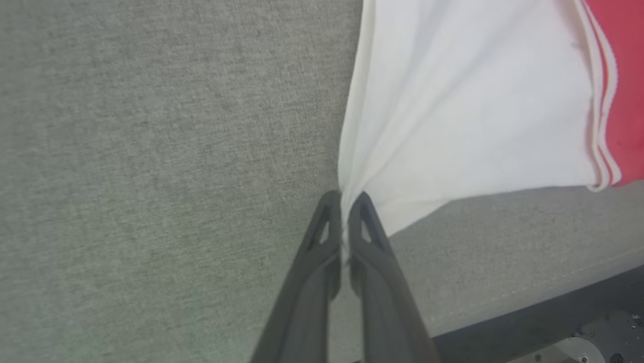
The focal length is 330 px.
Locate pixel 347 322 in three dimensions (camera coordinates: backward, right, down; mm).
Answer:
(-151, 12, 66)

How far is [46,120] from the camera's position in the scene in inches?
5.27

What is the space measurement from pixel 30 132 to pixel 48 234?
40 millimetres

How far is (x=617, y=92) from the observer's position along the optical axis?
149mm

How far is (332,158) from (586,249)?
15.0 cm

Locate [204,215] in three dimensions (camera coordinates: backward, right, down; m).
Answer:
(-0.138, -0.047, 0.014)

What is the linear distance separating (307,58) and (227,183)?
0.203ft

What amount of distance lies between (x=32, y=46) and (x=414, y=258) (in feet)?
0.596

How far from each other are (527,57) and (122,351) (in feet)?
0.723

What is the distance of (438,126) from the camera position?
0.470 feet

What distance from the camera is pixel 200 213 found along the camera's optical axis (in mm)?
138

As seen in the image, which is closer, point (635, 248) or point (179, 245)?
point (179, 245)

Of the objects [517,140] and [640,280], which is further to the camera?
[640,280]

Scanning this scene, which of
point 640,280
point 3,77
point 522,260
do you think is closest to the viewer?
point 3,77

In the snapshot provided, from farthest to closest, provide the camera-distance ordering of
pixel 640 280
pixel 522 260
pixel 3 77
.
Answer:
pixel 640 280
pixel 522 260
pixel 3 77

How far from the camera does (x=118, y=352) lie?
0.457 ft

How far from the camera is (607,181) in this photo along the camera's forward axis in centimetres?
15.5

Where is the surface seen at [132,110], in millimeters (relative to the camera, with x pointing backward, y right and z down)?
(-135, -75, -28)

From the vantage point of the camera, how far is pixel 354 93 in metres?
0.137

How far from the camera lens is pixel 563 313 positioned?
376 millimetres

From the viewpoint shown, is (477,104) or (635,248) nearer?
(477,104)

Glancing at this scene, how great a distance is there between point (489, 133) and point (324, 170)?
0.079 meters

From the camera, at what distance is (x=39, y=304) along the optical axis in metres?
0.136
